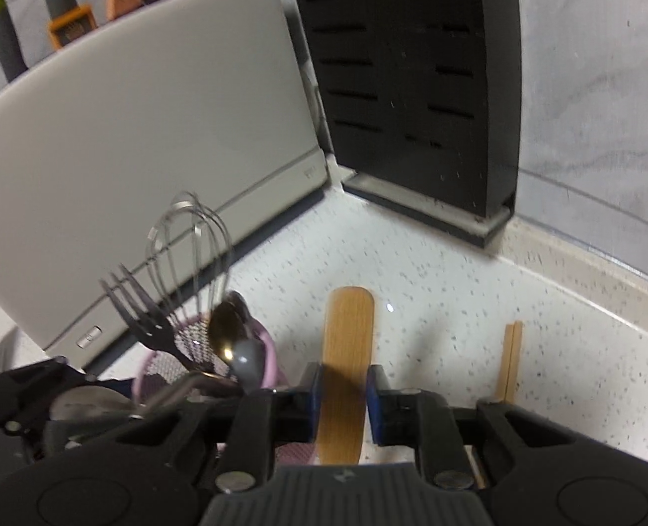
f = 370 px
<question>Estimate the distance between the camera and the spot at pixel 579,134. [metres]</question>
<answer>0.196</answer>
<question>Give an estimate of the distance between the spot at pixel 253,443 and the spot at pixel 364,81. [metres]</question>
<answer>0.257</answer>
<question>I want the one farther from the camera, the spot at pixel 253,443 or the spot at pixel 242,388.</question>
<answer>spot at pixel 242,388</answer>
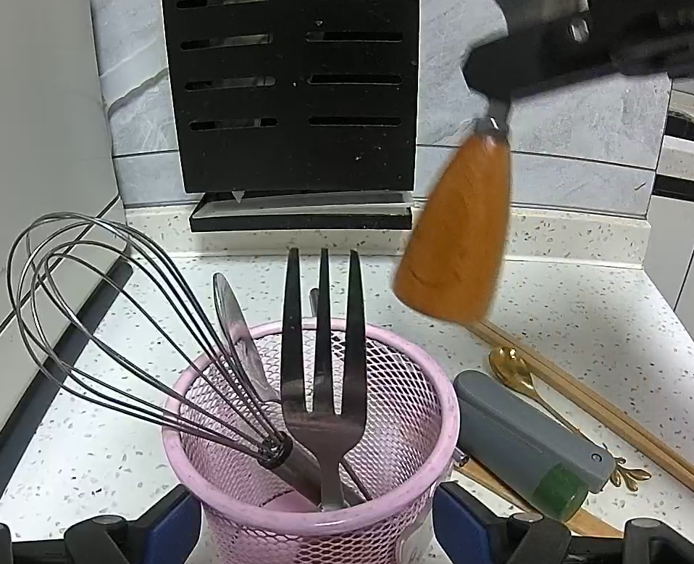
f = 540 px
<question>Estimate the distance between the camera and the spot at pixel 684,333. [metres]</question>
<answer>0.348</answer>
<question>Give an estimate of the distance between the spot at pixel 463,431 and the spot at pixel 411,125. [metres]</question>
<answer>0.196</answer>
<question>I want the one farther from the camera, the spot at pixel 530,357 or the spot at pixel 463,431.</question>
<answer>spot at pixel 530,357</answer>
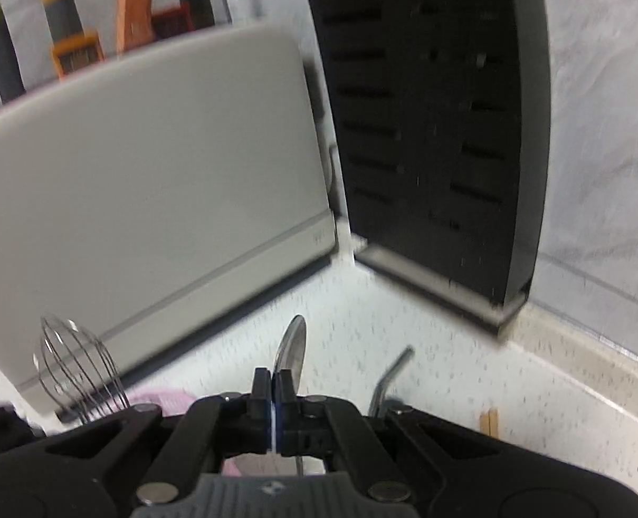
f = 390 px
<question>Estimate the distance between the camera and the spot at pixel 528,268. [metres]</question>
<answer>0.268</answer>
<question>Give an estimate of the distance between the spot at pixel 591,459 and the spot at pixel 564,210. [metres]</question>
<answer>0.178</answer>
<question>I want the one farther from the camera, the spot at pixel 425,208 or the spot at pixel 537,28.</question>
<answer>spot at pixel 425,208</answer>
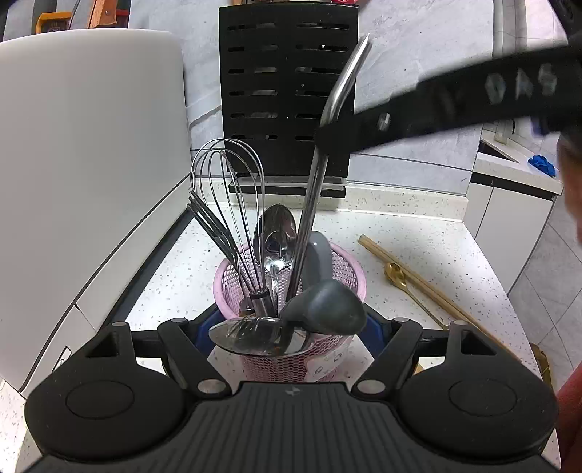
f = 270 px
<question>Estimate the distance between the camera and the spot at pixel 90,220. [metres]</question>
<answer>0.183</answer>
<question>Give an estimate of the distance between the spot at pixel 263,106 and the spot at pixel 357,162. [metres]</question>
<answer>0.158</answer>
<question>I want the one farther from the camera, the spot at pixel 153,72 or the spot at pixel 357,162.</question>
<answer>spot at pixel 357,162</answer>
